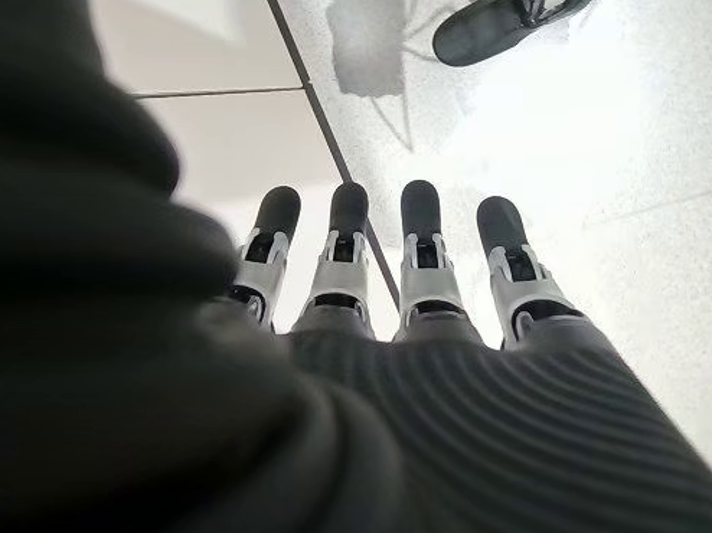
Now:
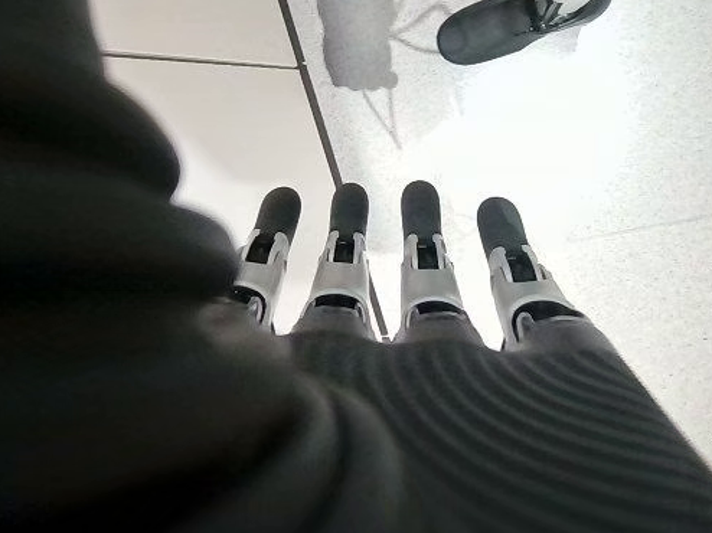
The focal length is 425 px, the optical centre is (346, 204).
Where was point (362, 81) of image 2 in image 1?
[367, 92]
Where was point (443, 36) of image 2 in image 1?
[438, 42]
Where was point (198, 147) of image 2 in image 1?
[215, 169]
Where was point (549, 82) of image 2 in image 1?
[547, 74]
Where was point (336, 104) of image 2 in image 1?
[344, 117]
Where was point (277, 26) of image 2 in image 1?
[279, 50]
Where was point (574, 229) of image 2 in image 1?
[588, 214]
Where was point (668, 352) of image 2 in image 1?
[698, 328]
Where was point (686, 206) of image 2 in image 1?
[699, 180]
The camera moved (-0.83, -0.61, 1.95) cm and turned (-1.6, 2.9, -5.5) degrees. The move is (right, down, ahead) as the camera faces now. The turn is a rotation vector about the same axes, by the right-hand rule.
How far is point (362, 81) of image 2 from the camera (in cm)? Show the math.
In image 1: (367, 92)
Lens distortion: small
Corrected for the turn = (367, 92) rotated by (1.6, -2.9, 5.5) degrees = (357, 81)
Shift in x = 357 − 362 = -5 px, too small to triangulate
Estimated depth ≈ 51.6 cm
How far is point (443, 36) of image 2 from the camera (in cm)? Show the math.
In image 1: (438, 42)
Lens distortion: small
Corrected for the turn = (438, 42) rotated by (1.6, -2.9, 5.5) degrees = (432, 39)
Shift in x = 432 − 443 = -11 px
Pixels from centre = 432 − 346 = 86 px
Depth = (focal length × move right − pixels from centre × move ahead) ÷ shift = (425 × (-0.83) − 86 × 1.95) ÷ (-11) = (-352.75 − 167.7) ÷ (-11) = -520.45 ÷ (-11) = 47.3 cm
